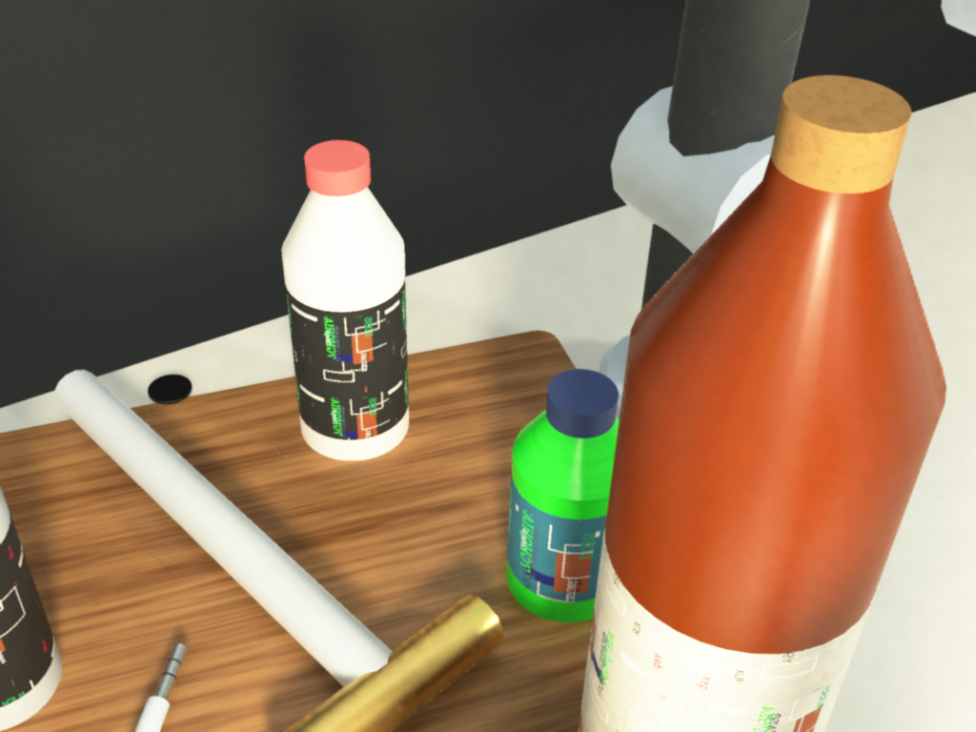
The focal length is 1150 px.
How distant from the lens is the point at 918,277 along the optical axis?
76.6 centimetres

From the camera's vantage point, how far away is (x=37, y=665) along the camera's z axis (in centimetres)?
48.6

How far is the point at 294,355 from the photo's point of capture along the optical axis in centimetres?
59.6

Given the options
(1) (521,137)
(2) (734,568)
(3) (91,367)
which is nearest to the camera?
(2) (734,568)

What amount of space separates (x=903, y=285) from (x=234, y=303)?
0.856 metres

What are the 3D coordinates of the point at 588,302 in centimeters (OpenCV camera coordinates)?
(6.4, -4.1, 73.6)

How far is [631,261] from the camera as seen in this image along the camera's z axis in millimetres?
773

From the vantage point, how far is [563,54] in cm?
111.7

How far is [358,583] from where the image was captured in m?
0.554

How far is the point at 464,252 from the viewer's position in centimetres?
119.5

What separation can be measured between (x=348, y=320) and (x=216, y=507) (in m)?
0.110

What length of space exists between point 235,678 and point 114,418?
0.166 metres

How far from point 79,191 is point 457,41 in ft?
1.170

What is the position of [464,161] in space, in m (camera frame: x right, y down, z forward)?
(-0.023, -0.200, 1.126)

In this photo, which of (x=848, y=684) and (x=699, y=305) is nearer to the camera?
(x=699, y=305)

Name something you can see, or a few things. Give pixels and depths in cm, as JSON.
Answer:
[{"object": "hammer", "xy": [285, 585], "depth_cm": 52.0}, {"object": "plug", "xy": [162, 693], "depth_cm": 49.5}]

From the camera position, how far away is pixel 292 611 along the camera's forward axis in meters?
0.513

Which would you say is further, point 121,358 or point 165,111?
point 121,358
